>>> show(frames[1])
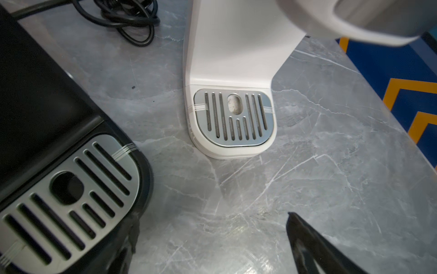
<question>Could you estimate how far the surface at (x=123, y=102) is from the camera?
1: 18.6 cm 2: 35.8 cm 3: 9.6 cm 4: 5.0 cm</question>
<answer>1</answer>
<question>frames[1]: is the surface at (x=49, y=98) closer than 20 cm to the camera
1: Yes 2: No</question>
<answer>1</answer>
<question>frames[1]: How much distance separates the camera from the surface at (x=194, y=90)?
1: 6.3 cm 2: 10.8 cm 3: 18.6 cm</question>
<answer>3</answer>
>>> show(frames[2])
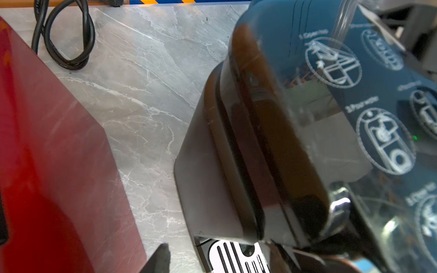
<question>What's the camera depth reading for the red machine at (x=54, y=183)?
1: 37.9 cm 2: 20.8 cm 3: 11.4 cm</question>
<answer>3</answer>
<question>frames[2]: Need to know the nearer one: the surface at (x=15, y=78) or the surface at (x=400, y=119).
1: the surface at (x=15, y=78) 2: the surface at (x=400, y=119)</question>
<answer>2</answer>
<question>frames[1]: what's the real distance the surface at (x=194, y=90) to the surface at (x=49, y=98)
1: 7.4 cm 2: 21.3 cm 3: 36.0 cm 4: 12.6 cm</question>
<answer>4</answer>
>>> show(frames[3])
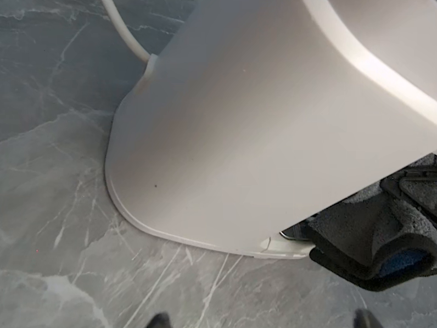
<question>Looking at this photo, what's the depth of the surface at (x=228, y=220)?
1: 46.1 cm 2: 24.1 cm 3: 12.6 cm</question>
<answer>2</answer>
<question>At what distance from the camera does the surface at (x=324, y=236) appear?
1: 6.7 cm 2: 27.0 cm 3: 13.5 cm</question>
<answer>2</answer>
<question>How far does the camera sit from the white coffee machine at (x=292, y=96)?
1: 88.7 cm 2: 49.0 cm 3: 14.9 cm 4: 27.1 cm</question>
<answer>3</answer>
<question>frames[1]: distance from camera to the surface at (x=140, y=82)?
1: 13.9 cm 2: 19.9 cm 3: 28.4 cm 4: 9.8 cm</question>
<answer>2</answer>
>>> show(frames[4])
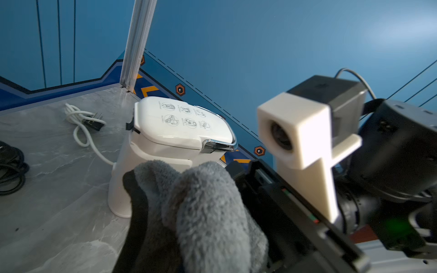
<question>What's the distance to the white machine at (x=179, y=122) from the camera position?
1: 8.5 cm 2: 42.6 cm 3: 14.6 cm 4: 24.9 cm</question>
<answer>4</answer>
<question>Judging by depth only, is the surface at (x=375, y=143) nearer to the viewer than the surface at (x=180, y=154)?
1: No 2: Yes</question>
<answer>2</answer>
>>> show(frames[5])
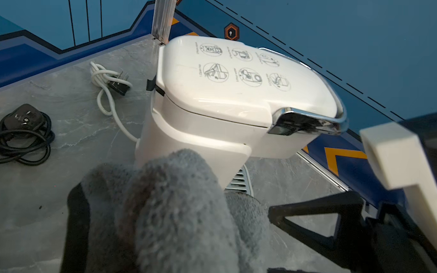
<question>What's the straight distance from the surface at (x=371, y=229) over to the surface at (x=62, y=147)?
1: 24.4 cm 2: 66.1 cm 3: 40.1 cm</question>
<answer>3</answer>
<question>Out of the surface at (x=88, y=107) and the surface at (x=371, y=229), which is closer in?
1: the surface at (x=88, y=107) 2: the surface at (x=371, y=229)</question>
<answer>2</answer>
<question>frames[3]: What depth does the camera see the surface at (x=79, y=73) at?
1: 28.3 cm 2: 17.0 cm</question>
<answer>1</answer>
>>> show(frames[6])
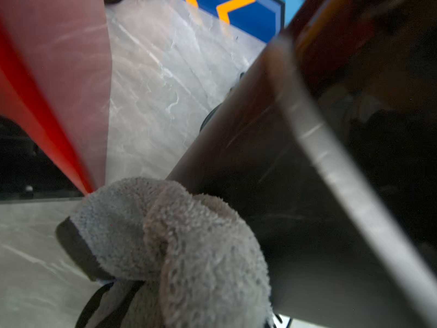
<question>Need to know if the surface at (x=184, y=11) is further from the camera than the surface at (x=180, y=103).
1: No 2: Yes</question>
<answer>2</answer>
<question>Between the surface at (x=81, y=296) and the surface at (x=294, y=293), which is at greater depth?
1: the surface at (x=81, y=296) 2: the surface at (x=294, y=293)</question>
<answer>1</answer>
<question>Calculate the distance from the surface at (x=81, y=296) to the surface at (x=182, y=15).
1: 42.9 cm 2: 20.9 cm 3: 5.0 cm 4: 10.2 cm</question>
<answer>1</answer>
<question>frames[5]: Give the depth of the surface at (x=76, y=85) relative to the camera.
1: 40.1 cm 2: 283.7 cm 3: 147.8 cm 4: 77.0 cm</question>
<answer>1</answer>
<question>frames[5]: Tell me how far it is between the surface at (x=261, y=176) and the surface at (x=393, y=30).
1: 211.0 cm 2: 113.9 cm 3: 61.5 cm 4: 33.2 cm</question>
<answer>4</answer>
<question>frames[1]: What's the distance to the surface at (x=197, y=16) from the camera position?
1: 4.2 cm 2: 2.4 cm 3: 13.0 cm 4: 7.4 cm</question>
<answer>3</answer>
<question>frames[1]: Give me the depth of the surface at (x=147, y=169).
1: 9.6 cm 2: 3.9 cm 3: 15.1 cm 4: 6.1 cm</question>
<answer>3</answer>
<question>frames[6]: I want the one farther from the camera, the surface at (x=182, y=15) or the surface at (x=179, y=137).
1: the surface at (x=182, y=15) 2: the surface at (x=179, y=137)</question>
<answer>1</answer>
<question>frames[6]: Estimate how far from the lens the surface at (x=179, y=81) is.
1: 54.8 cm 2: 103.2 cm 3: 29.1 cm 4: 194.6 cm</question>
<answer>3</answer>
